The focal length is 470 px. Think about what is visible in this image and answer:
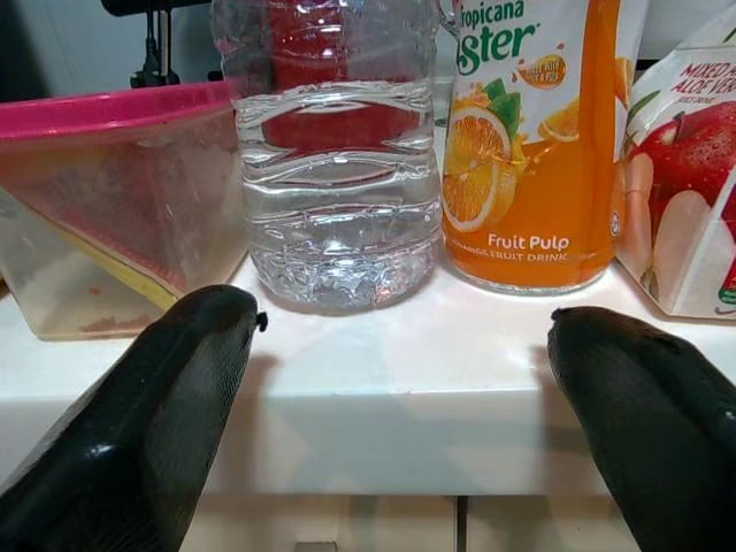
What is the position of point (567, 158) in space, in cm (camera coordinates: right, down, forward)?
(5.6, -3.0, 12.7)

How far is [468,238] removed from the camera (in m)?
0.149

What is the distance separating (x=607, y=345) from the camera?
0.266ft

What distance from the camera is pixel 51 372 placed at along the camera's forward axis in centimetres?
13.4

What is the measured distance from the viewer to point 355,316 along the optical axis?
5.80 inches

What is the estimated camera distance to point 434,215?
0.487 ft

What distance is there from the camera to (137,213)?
126 millimetres

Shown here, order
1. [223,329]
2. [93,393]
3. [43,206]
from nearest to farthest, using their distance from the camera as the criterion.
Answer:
[93,393] → [223,329] → [43,206]

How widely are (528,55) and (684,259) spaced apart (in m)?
0.068

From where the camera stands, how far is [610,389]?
0.261 ft

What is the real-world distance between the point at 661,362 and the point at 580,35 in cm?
8.7

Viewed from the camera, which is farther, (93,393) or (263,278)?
(263,278)

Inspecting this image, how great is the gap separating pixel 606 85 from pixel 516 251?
0.050m

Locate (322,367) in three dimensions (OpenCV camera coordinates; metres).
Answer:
(-0.011, 0.026, 0.123)

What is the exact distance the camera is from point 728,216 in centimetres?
11.2

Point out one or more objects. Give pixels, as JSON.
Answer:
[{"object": "water bottle", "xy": [335, 151]}]

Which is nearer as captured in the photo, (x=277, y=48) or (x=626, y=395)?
(x=626, y=395)

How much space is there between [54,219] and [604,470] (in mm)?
139
